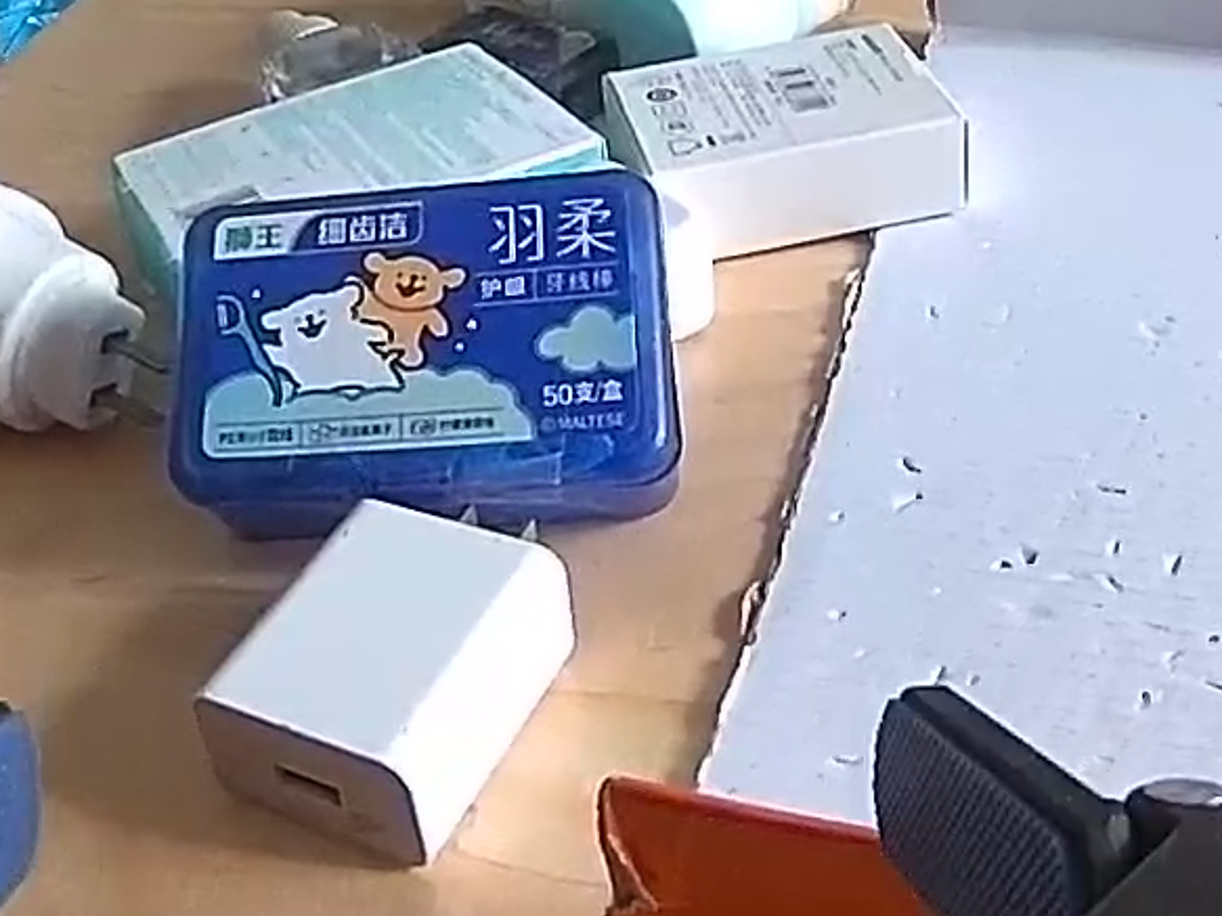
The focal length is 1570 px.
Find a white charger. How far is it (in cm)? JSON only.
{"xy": [386, 705], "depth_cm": 22.9}
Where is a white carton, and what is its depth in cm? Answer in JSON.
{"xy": [784, 128], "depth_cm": 35.5}
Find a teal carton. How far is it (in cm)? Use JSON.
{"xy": [351, 145], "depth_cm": 36.6}
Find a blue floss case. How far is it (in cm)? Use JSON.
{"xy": [428, 359], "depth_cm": 27.9}
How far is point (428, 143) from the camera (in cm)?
36.4
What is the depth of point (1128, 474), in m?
0.28
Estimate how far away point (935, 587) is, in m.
0.27
